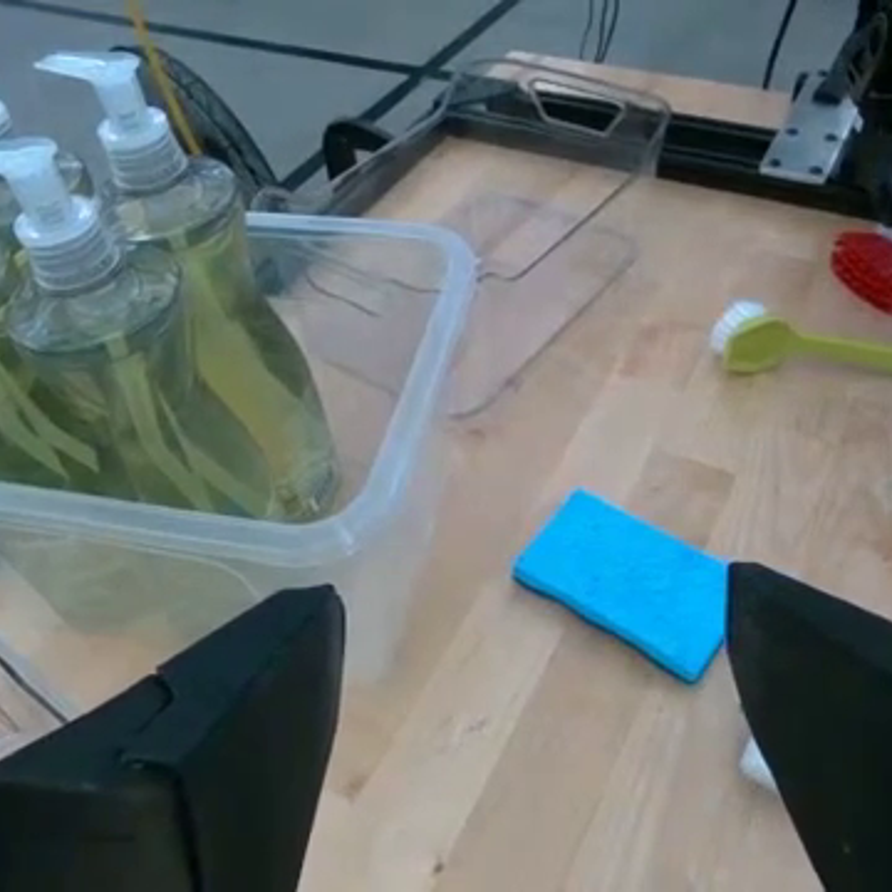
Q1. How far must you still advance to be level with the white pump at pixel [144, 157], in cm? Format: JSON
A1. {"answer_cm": 22.0}

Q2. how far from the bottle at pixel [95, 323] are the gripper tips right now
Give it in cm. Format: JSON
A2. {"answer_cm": 21.1}

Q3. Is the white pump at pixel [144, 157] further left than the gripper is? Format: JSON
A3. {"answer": true}

